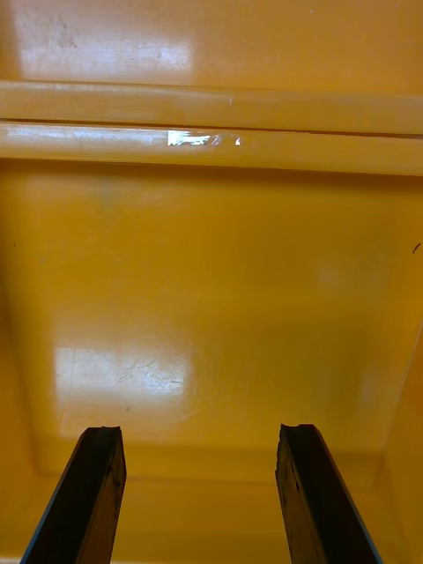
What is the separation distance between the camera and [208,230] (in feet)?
0.745

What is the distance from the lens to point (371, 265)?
233 millimetres

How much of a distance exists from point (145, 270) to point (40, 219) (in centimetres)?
7.7

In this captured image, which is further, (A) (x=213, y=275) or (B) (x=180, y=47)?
(A) (x=213, y=275)

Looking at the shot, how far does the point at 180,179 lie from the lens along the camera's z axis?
0.216 meters

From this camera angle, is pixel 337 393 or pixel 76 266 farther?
pixel 337 393

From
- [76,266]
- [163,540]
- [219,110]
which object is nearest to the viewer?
[219,110]

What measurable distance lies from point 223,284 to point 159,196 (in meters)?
0.072

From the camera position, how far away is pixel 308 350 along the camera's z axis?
257 mm

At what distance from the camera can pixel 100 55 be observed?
0.639 ft

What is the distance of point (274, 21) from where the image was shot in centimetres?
18.7

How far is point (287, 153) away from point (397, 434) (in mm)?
250

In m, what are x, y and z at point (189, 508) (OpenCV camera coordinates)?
(-0.011, 0.194, 0.284)

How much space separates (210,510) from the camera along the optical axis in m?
0.283

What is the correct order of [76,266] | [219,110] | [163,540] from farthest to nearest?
[163,540], [76,266], [219,110]

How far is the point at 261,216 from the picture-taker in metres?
0.223

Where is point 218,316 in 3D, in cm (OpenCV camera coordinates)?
(1.1, 3.1, 24.9)

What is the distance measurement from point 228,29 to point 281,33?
0.029 m

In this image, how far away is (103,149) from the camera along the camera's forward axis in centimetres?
15.1

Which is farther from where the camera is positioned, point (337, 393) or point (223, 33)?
point (337, 393)

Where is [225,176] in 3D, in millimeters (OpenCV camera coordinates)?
(14, -60, 215)

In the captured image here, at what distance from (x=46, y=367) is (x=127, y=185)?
15.6cm
